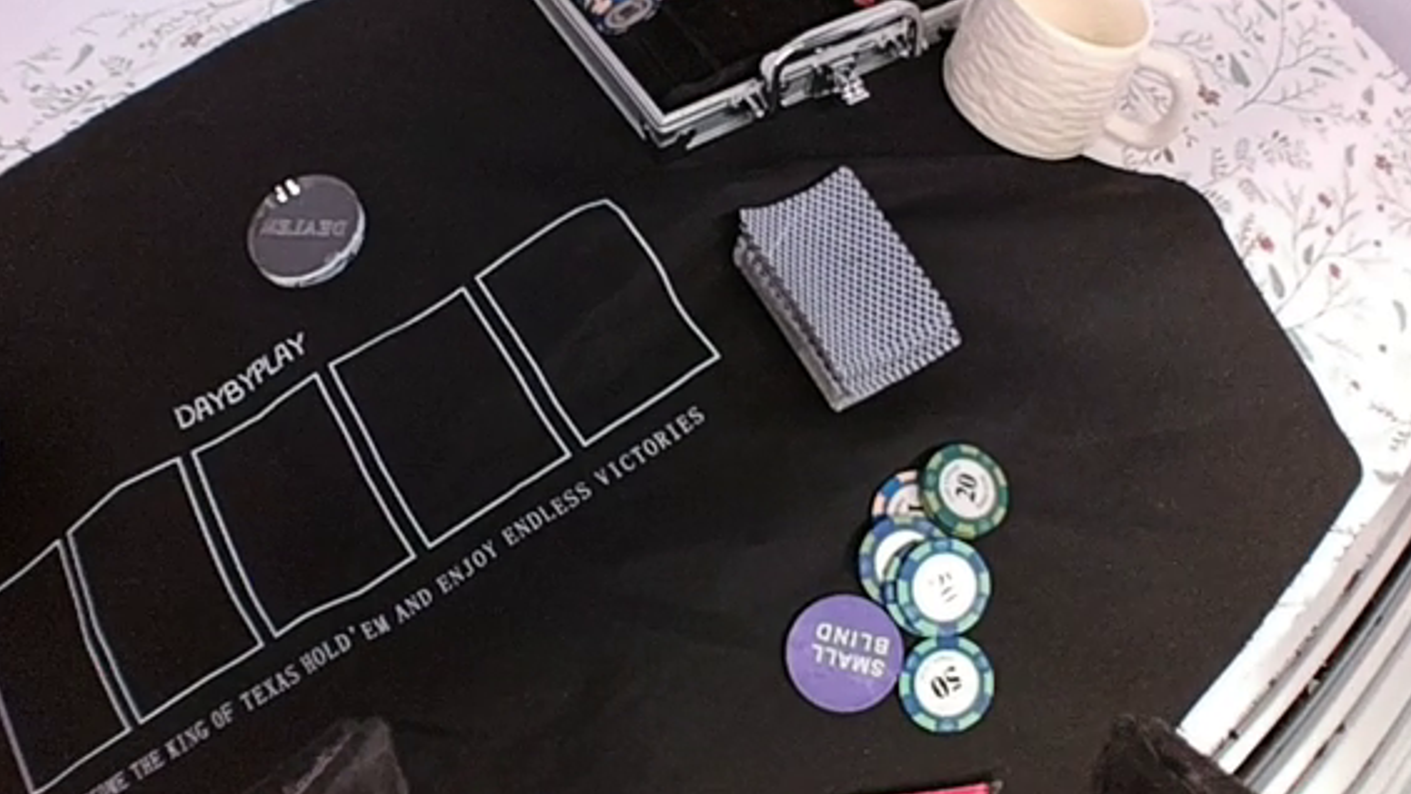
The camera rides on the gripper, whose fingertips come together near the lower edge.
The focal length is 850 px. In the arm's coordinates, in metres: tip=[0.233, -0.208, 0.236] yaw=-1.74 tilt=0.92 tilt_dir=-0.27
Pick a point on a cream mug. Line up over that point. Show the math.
Cream mug: pixel (1050, 43)
Spot straight below the gripper: (678, 754)
Offset right in the image ≈ 0.164 m
Offset up in the image ≈ 0.301 m
Image right, in the arm's axes = (cos(yaw), sin(yaw)) = (cos(-1.74), sin(-1.74)) = (-0.168, -0.986)
Image up, in the arm's axes = (-sin(yaw), cos(yaw)) = (0.986, -0.168)
Move = offset right · image right + offset up · image up = 0.164 · (-0.168, -0.986) + 0.301 · (0.986, -0.168) = (0.269, -0.212) m
Goal = tip + move = (0.233, -0.208) + (0.269, -0.212) = (0.502, -0.420) m
Distance to move = √(0.269² + (-0.212)²) = 0.342 m
Lined up already (within 0.02 m)? 0.342 ≥ 0.02, so no
